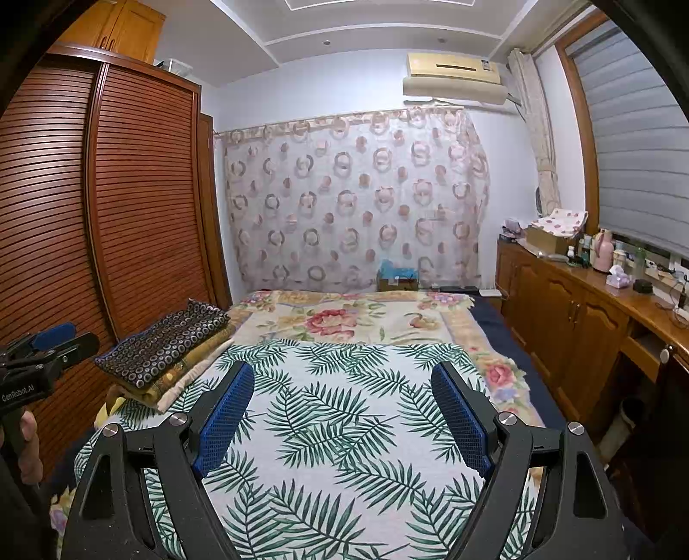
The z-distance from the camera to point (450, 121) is 1.758 m.
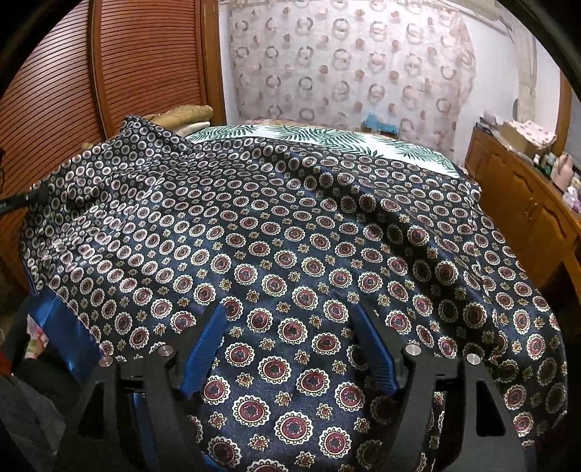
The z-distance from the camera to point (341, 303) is 0.130 m.
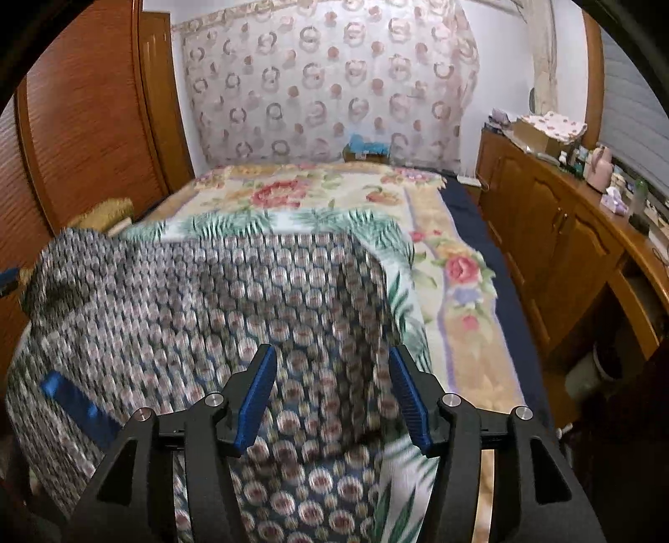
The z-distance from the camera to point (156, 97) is 0.902 m.
